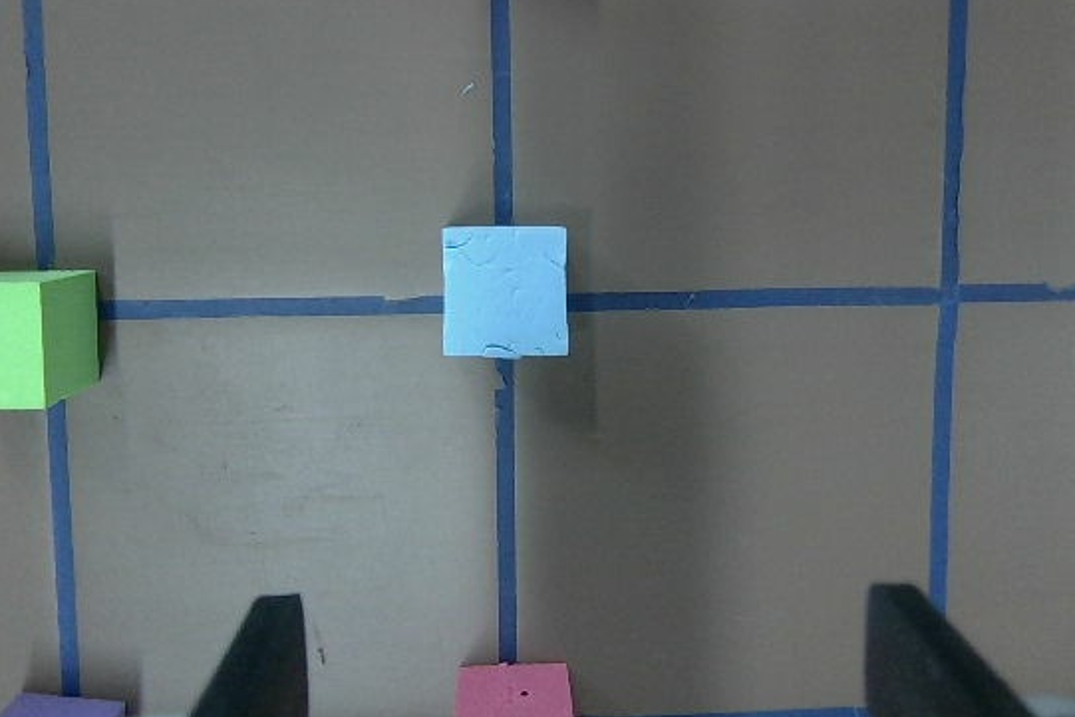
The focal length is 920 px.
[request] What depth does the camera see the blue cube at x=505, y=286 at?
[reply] About 42.4cm
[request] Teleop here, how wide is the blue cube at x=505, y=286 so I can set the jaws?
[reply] About 5.6cm
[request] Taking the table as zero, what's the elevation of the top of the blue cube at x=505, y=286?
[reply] About 6.1cm
